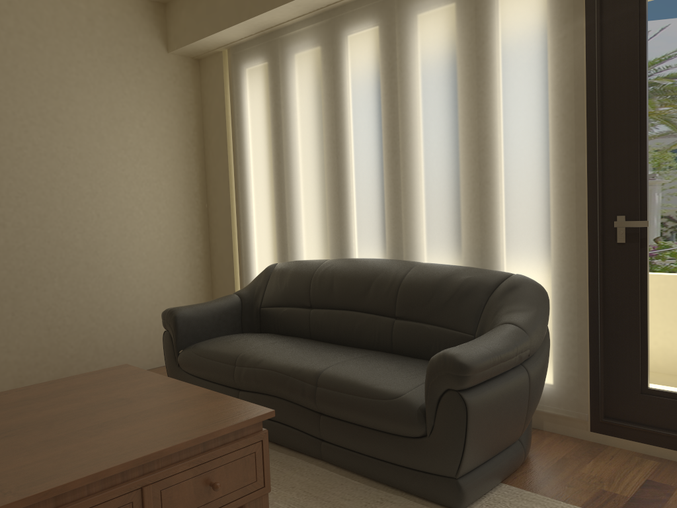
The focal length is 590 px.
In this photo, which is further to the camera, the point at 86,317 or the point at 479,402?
the point at 86,317

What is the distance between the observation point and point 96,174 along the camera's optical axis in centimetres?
447

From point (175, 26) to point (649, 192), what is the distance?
378cm

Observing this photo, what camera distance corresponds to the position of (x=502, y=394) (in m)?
2.44

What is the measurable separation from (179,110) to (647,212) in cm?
372

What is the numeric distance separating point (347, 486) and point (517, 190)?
1.74 m

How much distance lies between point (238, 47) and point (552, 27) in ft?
8.56

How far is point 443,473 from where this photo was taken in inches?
93.3

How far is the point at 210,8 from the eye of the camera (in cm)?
443

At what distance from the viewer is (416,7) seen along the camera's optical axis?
11.5ft

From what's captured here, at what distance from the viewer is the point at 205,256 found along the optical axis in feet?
17.0

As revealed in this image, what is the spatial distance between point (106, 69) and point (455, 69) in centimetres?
274

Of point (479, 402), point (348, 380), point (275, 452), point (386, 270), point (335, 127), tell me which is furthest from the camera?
point (335, 127)

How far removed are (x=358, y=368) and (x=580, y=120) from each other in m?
1.63

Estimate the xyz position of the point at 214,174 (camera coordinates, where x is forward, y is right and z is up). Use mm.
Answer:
(5077, -1073, 684)

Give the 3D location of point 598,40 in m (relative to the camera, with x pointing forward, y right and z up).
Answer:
(2.81, 1.25, 1.03)

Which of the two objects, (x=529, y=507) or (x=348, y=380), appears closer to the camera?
(x=529, y=507)

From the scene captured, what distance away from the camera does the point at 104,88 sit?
4505mm

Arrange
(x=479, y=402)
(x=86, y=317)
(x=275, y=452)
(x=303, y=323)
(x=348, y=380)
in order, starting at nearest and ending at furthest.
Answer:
(x=479, y=402), (x=348, y=380), (x=275, y=452), (x=303, y=323), (x=86, y=317)

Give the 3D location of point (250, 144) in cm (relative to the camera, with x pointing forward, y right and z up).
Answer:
(468, -70, 87)

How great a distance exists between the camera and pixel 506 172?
3.18 m

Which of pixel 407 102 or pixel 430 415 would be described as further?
pixel 407 102

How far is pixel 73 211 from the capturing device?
4355 mm
